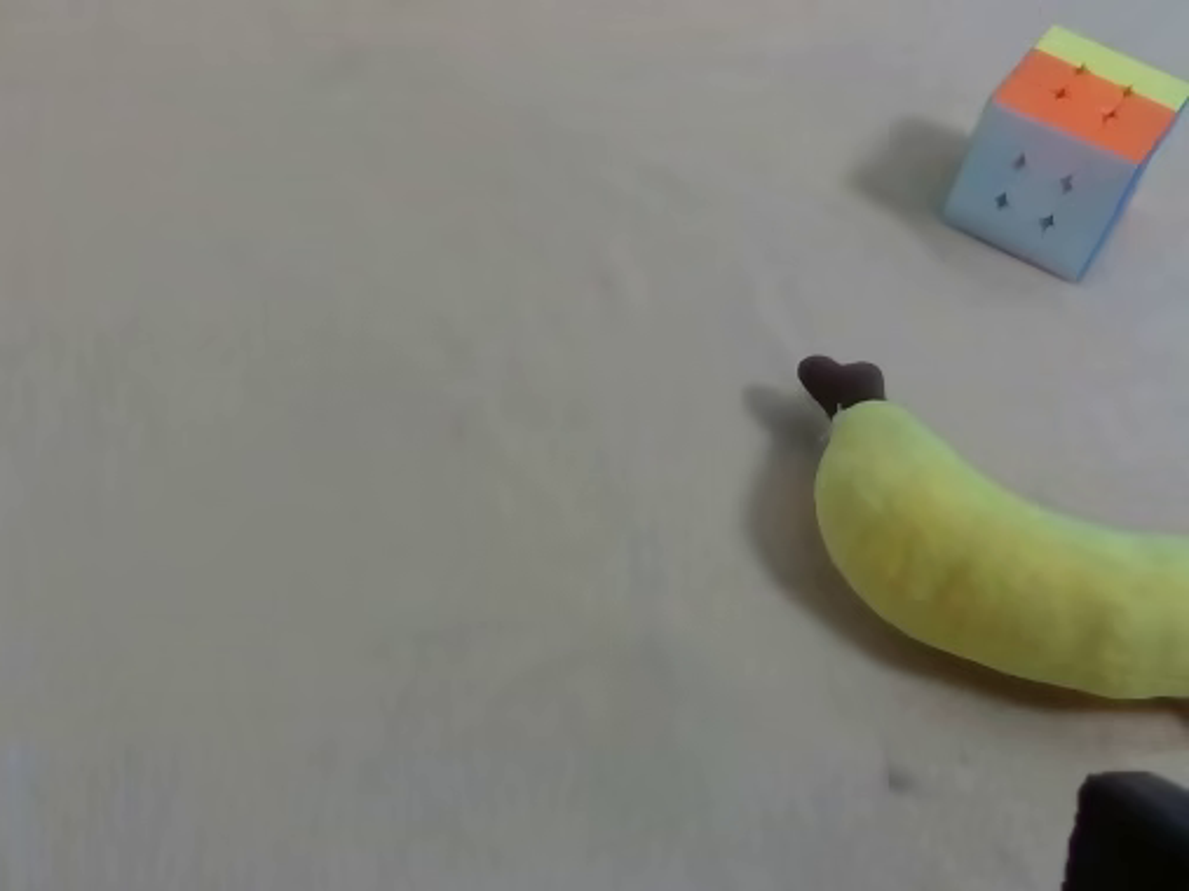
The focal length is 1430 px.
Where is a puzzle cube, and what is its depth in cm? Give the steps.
Pixel: (1065, 146)
Opposite edges: (982, 111), (1133, 186)
Span in the image = sqrt((1133 - 982)^2 + (186 - 111)^2) = 169 px
Actual span ≈ 5.6 cm
Depth = focal length * actual span / span in the image = 1430 * 5.6 / 169 = 47.4 cm
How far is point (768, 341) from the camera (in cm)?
50.3
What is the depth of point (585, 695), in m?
0.420
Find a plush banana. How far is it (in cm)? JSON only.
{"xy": [990, 566], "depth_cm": 39.0}
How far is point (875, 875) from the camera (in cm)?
39.3
